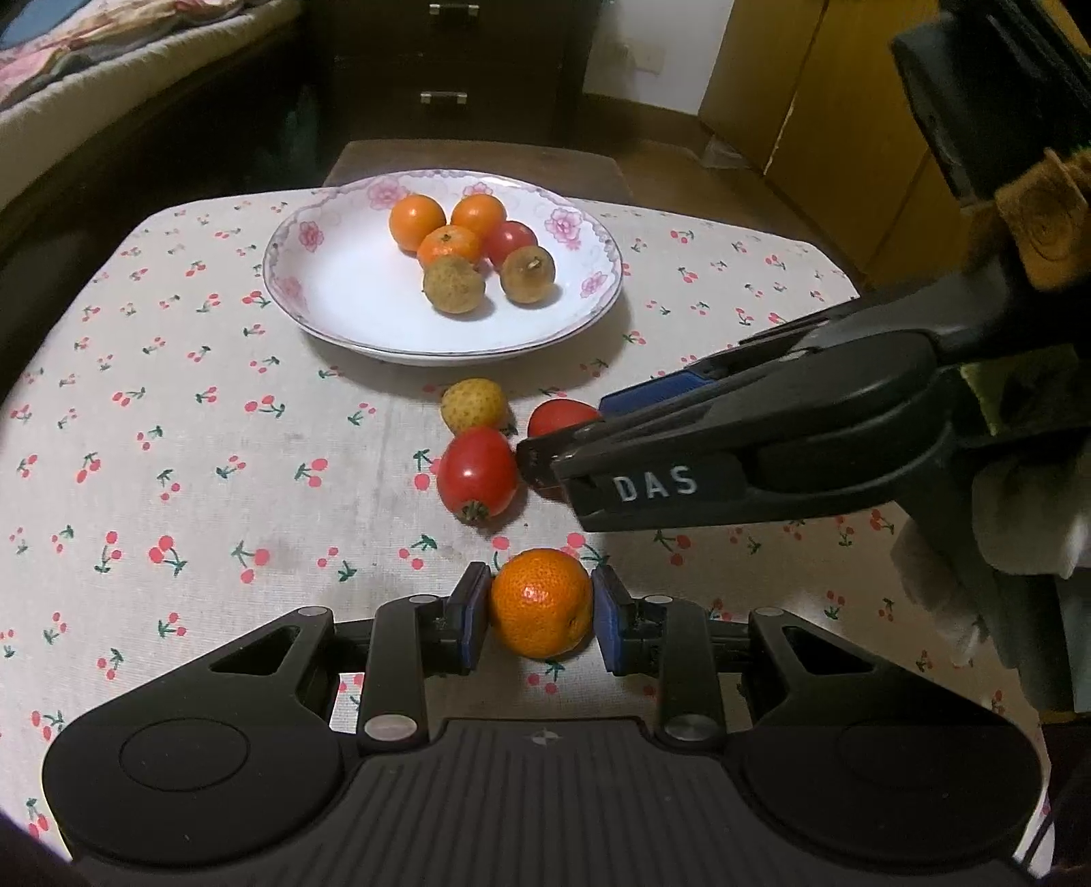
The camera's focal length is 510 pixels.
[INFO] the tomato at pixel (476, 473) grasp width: 0.029 m
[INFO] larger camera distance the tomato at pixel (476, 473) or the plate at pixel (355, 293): the plate
